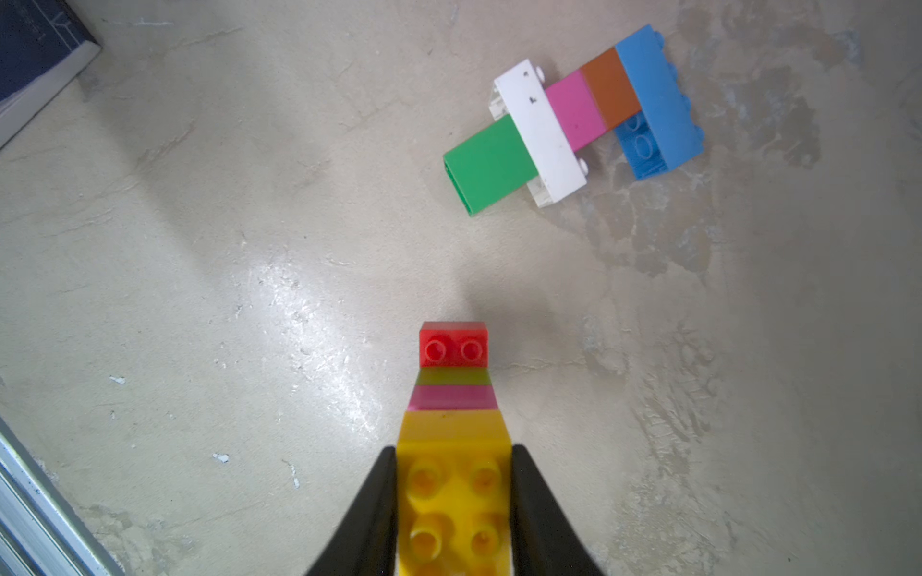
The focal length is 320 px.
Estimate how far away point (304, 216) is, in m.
0.201
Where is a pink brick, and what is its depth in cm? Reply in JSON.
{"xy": [571, 99], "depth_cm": 16.1}
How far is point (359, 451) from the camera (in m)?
0.222
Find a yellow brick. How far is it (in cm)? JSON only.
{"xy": [453, 445], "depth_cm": 8.5}
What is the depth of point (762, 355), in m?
0.213
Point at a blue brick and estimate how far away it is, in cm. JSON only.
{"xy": [661, 137], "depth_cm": 16.4}
